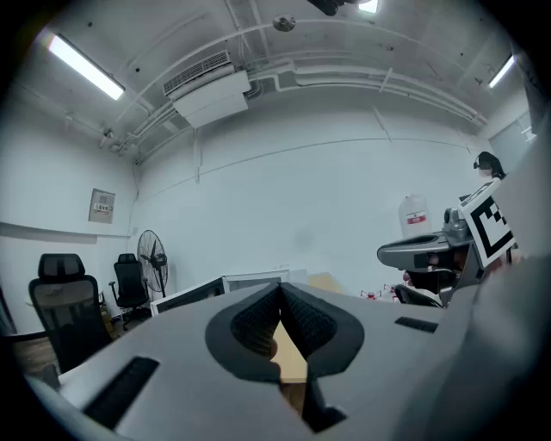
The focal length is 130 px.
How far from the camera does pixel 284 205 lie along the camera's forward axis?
4.267ft

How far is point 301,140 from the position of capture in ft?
4.49

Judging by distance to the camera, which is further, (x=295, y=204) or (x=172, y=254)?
(x=172, y=254)

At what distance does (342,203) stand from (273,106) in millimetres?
1662

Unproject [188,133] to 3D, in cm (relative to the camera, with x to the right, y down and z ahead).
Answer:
(-144.7, -142.2, 167.8)

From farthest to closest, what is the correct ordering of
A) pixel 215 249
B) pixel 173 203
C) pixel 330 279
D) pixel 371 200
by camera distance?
pixel 173 203 → pixel 215 249 → pixel 371 200 → pixel 330 279

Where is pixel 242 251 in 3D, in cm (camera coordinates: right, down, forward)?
(-35.7, 33.4, 131.0)

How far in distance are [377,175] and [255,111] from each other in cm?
182.2

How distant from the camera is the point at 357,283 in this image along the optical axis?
1.08 m

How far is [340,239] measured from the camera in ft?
3.84

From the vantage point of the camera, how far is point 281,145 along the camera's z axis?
139.9cm

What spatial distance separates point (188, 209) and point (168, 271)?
0.95 meters

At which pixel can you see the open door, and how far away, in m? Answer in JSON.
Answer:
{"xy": [194, 296], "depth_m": 0.384}

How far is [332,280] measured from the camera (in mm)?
937

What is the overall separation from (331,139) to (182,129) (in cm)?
226.3

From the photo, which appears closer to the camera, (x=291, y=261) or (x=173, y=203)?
(x=291, y=261)

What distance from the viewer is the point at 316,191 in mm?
1266

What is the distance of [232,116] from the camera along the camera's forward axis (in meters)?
1.61

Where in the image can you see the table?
(293, 353)
